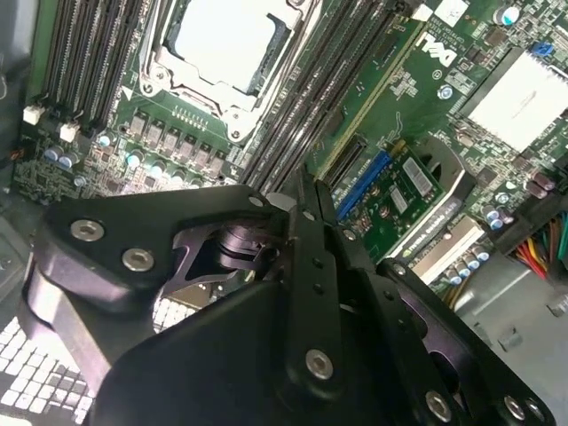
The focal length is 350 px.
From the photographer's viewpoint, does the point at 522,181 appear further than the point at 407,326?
Yes

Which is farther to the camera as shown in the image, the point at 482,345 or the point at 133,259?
the point at 482,345

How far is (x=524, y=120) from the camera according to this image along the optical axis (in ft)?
0.644

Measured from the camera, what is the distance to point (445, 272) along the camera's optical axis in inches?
10.74

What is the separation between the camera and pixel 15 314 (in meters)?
0.187

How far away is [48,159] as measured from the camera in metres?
0.228

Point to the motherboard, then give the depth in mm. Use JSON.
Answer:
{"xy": [98, 151], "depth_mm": 223}

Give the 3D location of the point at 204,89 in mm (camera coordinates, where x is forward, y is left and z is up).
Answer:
(197, 44, 68)

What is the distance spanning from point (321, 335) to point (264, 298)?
0.018 m

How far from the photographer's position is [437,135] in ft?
0.703

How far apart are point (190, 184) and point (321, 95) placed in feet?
0.333

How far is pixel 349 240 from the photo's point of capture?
0.129 metres

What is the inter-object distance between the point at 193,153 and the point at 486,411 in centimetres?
19.3

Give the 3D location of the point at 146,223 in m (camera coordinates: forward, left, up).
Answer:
(0.084, 0.032, -0.003)

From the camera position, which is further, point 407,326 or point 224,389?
point 407,326

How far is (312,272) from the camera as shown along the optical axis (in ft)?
0.301

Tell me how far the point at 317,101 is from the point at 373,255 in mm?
92

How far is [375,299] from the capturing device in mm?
93

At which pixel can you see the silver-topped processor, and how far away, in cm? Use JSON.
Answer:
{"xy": [223, 40], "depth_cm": 18.1}
